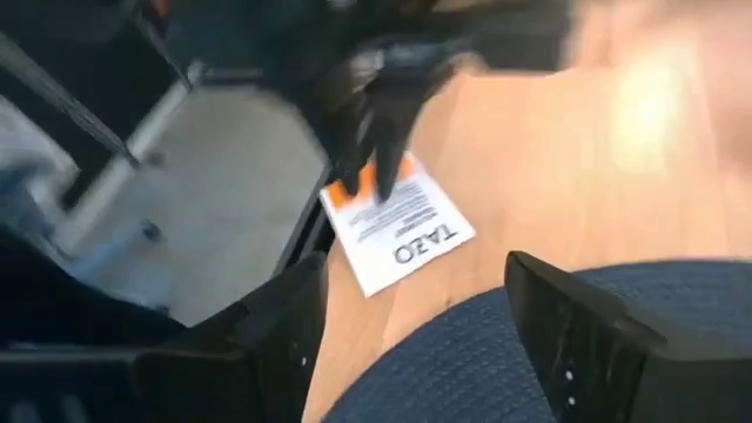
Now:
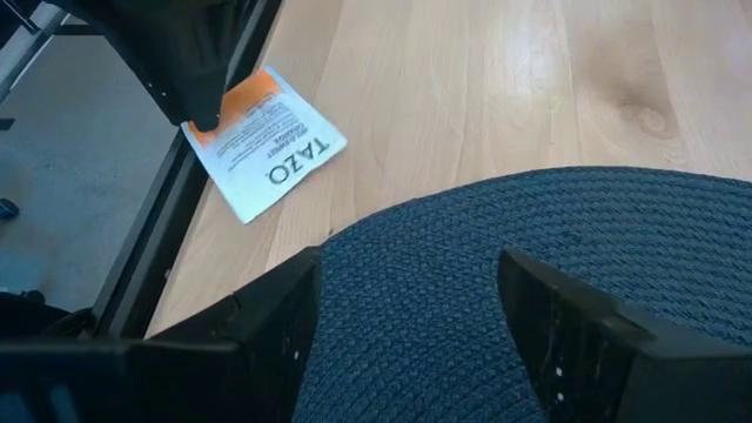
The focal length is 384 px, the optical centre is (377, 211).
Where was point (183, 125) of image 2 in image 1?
[323, 188]
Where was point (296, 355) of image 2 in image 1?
on the gripper
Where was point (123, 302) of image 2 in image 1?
hidden
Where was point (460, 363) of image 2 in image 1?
out of view
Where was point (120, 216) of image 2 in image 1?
[234, 242]
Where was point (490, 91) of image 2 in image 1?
[619, 169]
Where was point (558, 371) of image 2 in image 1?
on the gripper
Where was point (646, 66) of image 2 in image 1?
out of view
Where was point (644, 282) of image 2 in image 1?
out of view
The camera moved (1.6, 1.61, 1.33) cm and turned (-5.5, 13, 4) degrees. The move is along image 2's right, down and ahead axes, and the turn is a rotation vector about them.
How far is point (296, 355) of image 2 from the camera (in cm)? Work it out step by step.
In image 1: it moves with the camera, so can't triangulate
Depth ≈ 8.9 cm
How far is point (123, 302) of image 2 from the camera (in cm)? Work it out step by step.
In image 1: hidden, so can't triangulate
Depth ≈ 17.7 cm
